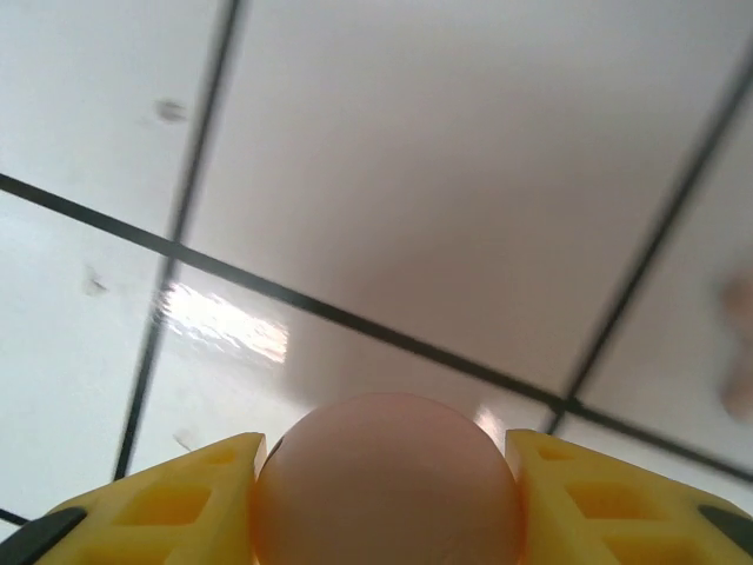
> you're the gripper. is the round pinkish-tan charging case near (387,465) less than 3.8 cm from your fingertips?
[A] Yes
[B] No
[A]
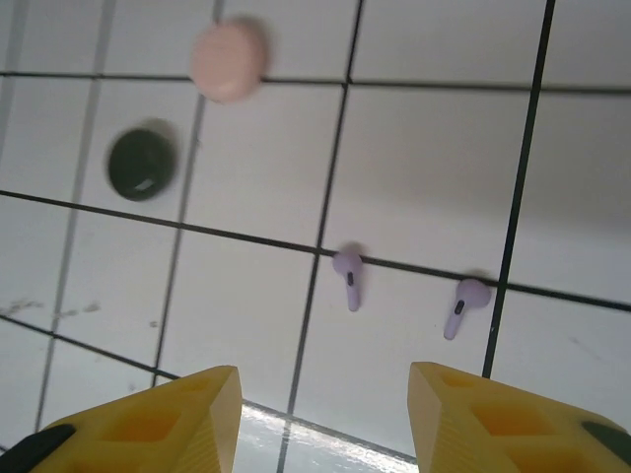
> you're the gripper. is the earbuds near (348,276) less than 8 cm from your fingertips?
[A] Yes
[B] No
[B]
